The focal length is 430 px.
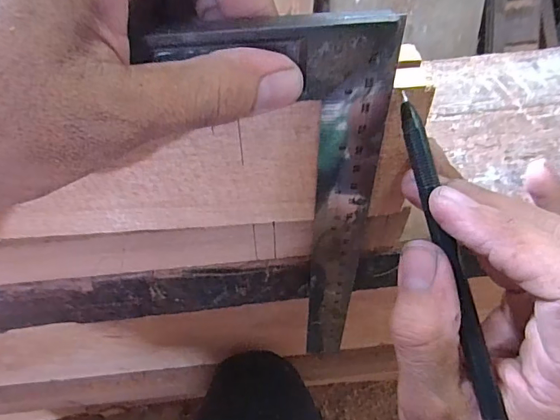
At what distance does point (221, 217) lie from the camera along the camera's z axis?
0.700ft

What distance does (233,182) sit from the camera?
0.653 feet

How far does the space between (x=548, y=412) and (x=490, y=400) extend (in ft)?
0.059

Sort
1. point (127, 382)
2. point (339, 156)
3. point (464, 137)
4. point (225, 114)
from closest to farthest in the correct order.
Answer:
point (225, 114)
point (339, 156)
point (464, 137)
point (127, 382)

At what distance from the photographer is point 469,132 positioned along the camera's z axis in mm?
320

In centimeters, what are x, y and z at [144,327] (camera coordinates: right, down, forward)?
(-17.3, 15.1, 53.1)

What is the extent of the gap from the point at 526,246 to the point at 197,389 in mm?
601

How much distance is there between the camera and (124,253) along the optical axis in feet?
0.747

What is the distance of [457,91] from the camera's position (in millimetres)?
356

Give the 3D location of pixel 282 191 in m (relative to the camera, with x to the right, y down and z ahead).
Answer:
(0.001, -0.008, 0.206)

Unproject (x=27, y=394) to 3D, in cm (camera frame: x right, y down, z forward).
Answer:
(-37.7, 27.7, 60.8)

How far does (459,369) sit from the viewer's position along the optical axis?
15.6 cm

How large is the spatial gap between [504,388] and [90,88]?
0.549 feet

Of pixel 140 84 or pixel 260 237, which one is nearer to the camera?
pixel 140 84

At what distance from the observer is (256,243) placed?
23.4 centimetres

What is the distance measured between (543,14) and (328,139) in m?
1.015

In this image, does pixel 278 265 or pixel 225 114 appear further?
pixel 278 265

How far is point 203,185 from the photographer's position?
0.650 feet

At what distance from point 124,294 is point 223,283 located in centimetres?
5.9

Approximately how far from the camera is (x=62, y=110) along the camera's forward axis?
117 millimetres

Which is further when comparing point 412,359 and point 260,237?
point 260,237

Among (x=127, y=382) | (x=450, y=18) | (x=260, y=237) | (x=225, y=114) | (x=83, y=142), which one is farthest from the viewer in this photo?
(x=450, y=18)

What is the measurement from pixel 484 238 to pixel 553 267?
0.020m
